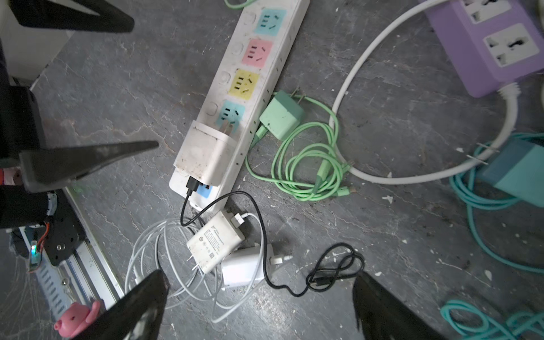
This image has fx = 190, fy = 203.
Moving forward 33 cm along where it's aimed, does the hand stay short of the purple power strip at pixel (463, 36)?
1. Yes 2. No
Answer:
2. No
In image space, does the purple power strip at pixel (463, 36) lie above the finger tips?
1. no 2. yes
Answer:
2. yes
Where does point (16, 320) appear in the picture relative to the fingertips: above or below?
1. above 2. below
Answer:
2. below
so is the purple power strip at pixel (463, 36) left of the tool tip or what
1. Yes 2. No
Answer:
2. No
